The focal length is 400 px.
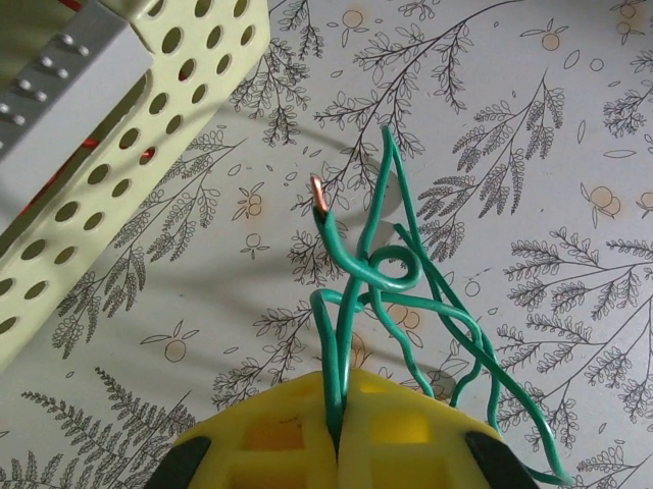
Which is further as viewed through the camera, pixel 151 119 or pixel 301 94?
pixel 301 94

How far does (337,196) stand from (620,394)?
5.37 inches

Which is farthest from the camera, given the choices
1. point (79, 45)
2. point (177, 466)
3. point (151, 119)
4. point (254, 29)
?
point (254, 29)

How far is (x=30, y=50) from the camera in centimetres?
16.6

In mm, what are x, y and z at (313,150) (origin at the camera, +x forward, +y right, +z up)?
(166, -7, 40)

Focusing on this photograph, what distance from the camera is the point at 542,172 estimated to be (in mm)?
167

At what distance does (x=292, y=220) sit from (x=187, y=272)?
0.153ft

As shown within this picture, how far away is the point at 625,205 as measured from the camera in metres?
0.166

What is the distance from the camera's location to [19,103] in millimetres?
79

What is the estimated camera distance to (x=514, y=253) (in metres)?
0.162

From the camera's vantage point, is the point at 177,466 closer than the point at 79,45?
Yes

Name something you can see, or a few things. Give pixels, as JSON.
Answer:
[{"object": "kinked green wire", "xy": [379, 271]}]

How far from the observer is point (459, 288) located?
0.522 feet

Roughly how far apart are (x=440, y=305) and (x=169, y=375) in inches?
4.12

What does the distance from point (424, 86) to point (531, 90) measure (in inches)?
1.85

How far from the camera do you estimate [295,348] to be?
0.506ft

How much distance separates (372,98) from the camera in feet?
0.560

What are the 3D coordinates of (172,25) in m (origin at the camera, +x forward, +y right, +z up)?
(0.102, -0.041, 0.057)
